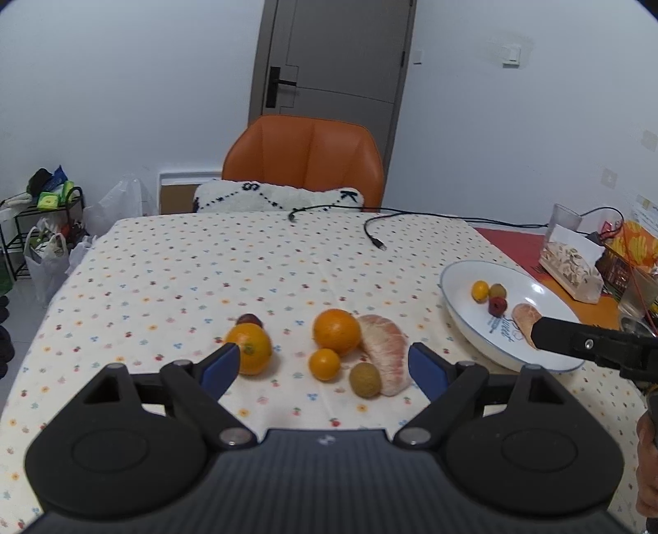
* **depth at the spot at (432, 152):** 5 ft
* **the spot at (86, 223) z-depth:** 4 ft
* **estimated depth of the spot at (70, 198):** 4 ft
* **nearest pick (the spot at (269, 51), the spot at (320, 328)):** the spot at (320, 328)
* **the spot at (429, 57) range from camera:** 4 ft
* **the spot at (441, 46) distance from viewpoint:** 4 ft
